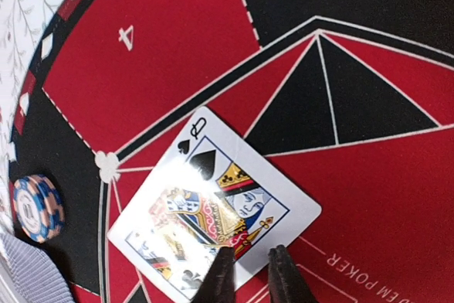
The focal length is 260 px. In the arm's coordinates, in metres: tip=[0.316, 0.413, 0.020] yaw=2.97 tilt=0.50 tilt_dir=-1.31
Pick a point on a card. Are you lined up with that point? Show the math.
Card: pixel (211, 195)
Going straight down, the gripper lands at: (254, 251)
Gap right in the picture ≈ -0.016 m
Gap up in the picture ≈ 0.024 m
Picture right, in the arm's axes = (cos(yaw), sin(yaw)) = (cos(2.97), sin(2.97)) = (-0.985, 0.171)
Picture up, in the arm's axes = (-sin(yaw), cos(yaw)) = (-0.171, -0.985)
Move = gap right * picture right + gap up * picture up = -0.016 * (-0.985, 0.171) + 0.024 * (-0.171, -0.985) = (0.012, -0.026) m
Target = tip + move = (0.316, 0.413) + (0.012, -0.026) = (0.328, 0.387) m
Distance to move = sqrt(0.012^2 + (-0.026)^2) = 0.029 m
Lined up (within 0.02 m)? 0.029 >= 0.02, so no
